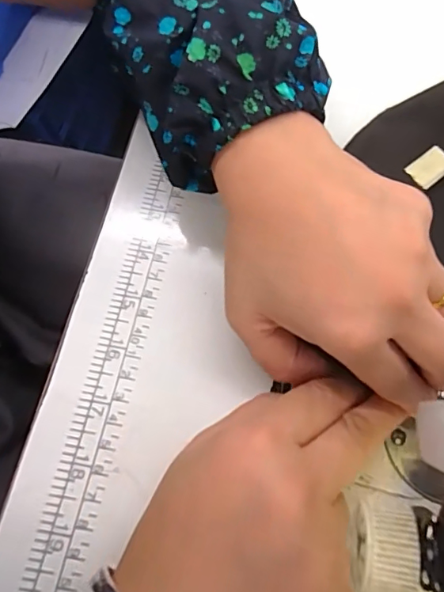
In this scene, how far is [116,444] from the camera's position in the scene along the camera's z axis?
0.26 metres

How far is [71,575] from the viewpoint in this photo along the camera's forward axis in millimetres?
251

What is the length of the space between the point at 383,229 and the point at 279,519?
4.25 inches

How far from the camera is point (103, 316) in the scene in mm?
270

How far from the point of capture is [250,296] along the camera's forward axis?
0.21 metres

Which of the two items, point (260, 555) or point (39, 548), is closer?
point (260, 555)

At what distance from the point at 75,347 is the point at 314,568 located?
148 millimetres

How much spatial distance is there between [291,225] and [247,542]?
10.9cm

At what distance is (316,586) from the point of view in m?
0.19

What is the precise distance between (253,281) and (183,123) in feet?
0.25

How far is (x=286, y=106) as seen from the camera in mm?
193

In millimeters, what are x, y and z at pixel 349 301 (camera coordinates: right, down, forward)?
(52, -2, 188)

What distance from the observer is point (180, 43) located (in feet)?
0.64

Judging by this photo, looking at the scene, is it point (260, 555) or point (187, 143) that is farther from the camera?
point (187, 143)

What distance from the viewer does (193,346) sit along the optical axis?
0.27 m

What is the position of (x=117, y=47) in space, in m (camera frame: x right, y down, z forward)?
(-0.055, -0.133, 0.225)

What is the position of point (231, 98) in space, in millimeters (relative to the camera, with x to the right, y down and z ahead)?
(4, -90, 191)

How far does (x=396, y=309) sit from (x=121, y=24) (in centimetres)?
20.2

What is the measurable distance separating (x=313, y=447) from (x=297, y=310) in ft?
0.17

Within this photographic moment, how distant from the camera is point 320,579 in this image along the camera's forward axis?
18.7 cm

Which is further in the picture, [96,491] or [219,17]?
[96,491]
